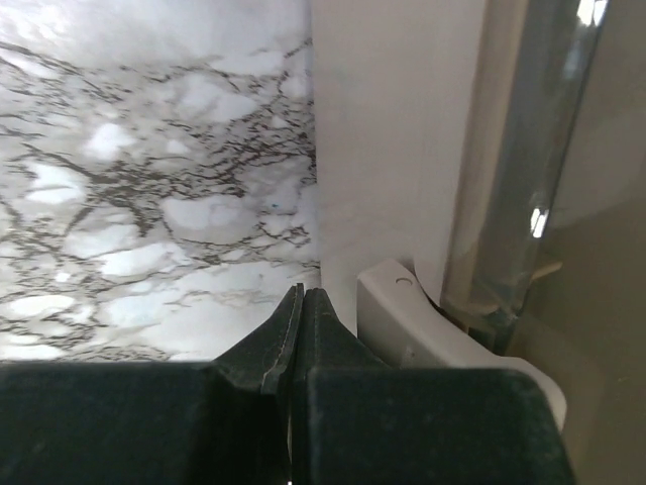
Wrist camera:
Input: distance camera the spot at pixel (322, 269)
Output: About 20.2 centimetres from the camera.
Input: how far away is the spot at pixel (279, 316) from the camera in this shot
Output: About 11.0 centimetres.
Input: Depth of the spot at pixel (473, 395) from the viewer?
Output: Roughly 3.2 centimetres from the viewpoint.
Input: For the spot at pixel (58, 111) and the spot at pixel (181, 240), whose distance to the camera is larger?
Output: Looks like the spot at pixel (181, 240).
